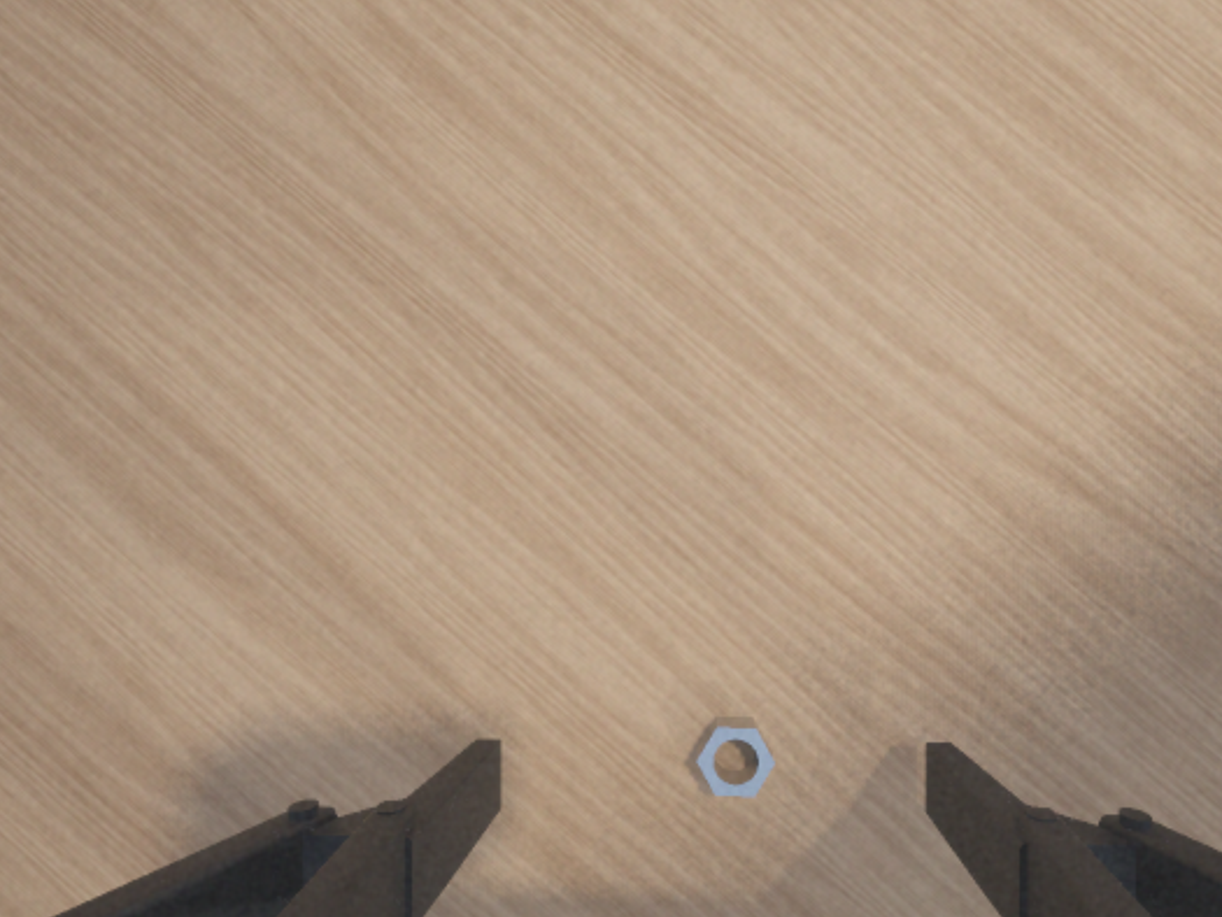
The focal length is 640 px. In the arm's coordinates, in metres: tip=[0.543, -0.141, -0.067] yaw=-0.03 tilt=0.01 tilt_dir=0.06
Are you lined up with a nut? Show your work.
Nut: at (734, 778)
Spot straight below the gripper: (711, 768)
Offset right in the picture: about 0.006 m
Offset up in the picture: about -0.004 m
Picture right, in the arm's axes = (cos(yaw), sin(yaw)) = (cos(-0.03), sin(-0.03)) = (1.000, -0.030)
Picture up, in the arm's axes = (-sin(yaw), cos(yaw)) = (0.030, 1.000)
Move = offset right * picture right + offset up * picture up = 0.006 * (1.000, -0.030) + (-0.004) * (0.030, 1.000) = (0.006, -0.004) m
New position = tip + move = (0.543, -0.141) + (0.006, -0.004) = (0.549, -0.145) m
Length of the move = sqrt(0.006^2 + (-0.004)^2) = 0.007 m
Lined up (within 0.02 m)? 0.007 < 0.02, so yes
